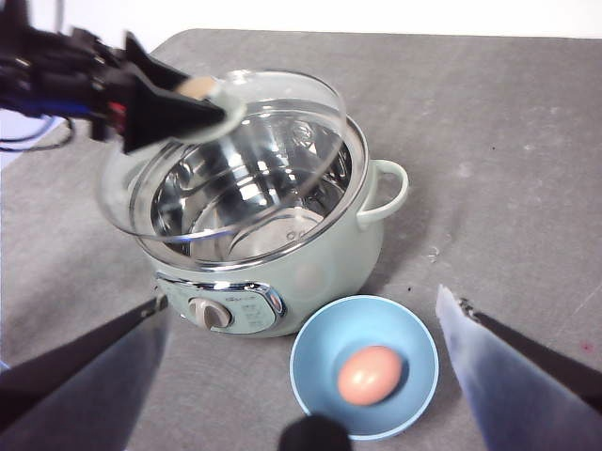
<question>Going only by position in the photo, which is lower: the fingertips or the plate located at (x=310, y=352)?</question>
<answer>the plate located at (x=310, y=352)</answer>
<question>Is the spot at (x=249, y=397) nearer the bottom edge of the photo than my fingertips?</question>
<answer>yes</answer>
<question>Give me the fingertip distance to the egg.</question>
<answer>approx. 24.8 cm</answer>
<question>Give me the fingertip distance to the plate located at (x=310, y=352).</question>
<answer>approx. 26.3 cm</answer>
